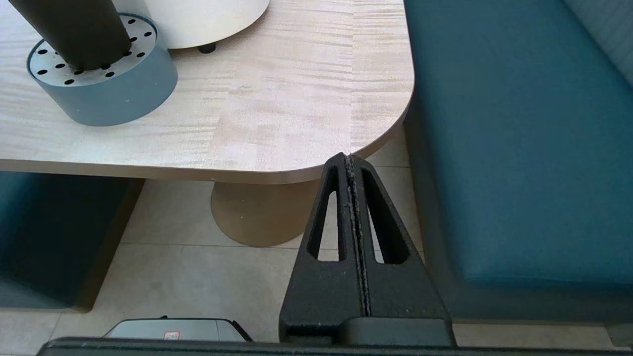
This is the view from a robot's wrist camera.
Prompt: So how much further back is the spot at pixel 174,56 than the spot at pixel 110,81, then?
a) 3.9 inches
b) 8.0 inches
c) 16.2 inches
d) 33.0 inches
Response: a

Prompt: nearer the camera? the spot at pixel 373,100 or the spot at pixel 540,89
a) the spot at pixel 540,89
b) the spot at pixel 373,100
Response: b

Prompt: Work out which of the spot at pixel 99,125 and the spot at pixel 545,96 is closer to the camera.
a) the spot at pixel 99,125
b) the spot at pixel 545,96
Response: a

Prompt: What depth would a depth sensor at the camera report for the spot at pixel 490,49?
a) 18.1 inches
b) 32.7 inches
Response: b

